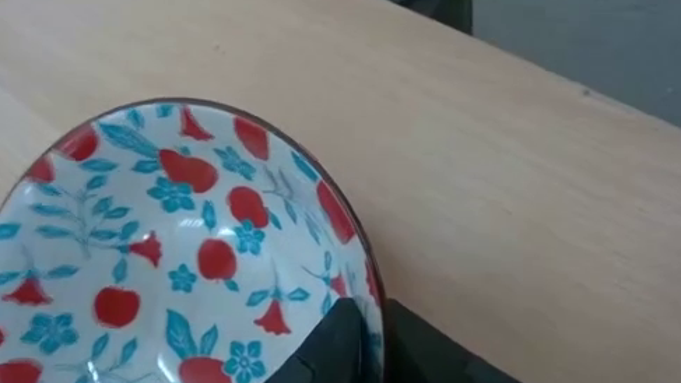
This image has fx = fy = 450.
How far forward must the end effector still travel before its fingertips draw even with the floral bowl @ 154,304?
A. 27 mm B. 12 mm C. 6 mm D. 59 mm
A. 27 mm
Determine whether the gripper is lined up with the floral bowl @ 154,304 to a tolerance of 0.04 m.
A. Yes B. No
B. No
